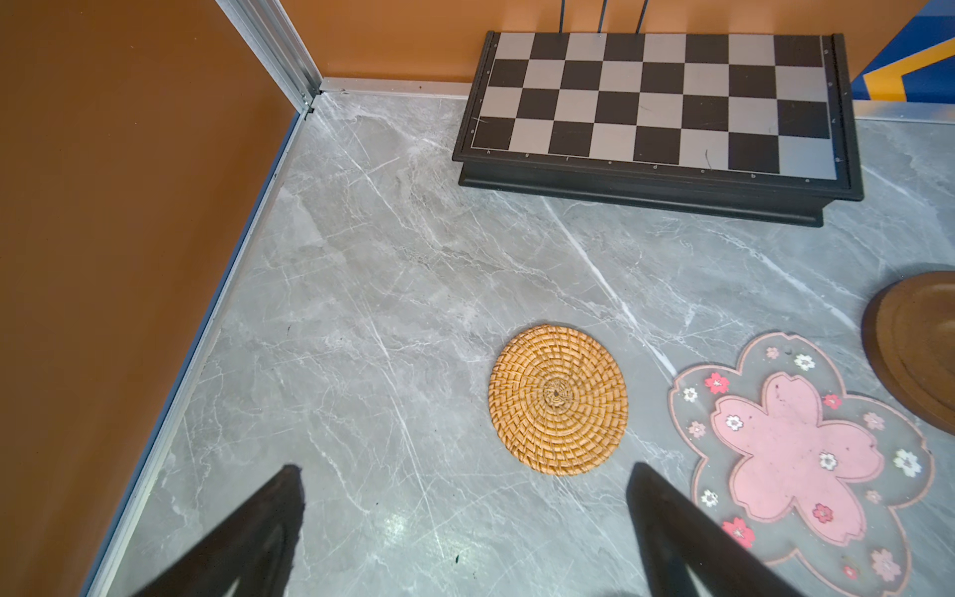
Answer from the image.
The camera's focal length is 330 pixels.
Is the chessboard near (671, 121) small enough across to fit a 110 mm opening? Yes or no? no
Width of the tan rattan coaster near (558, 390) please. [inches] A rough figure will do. ~4 in
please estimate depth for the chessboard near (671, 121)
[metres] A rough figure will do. ~0.29 m
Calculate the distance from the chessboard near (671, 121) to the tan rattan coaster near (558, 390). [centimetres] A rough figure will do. ~24 cm
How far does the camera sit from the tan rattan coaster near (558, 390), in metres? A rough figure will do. ~0.27 m
